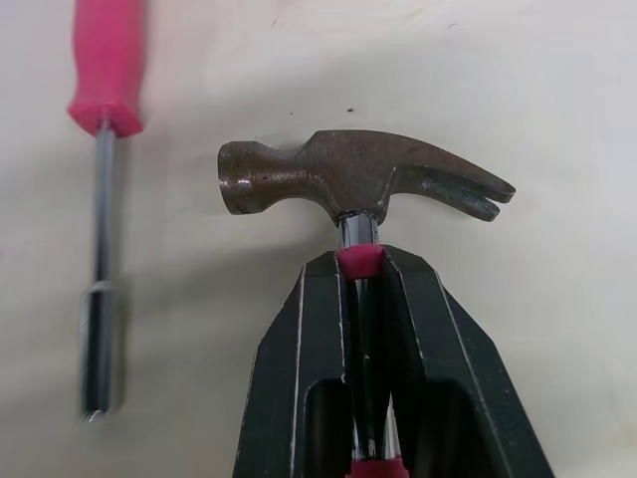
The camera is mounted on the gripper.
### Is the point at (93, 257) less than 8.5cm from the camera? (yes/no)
no

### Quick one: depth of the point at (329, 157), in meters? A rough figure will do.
0.10m

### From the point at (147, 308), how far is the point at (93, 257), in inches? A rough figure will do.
1in

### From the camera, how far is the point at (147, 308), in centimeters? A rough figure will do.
11cm

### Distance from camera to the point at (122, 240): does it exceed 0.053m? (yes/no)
yes

